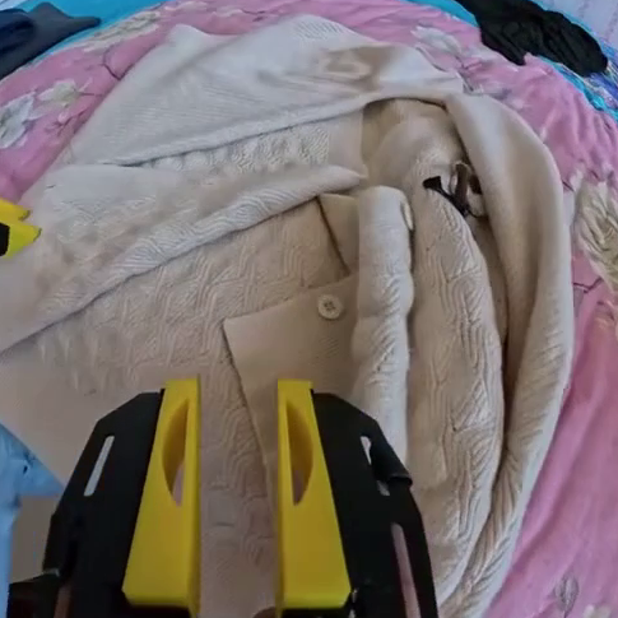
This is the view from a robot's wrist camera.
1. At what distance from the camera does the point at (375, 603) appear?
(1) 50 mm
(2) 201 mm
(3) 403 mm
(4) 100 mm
1
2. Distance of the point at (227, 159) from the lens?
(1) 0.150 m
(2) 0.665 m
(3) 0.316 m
3
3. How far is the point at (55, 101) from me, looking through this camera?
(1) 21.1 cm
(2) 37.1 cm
2
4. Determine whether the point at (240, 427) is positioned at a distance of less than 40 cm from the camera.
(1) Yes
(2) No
1
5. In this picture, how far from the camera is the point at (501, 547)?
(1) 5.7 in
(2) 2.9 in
1
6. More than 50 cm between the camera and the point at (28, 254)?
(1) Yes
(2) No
2
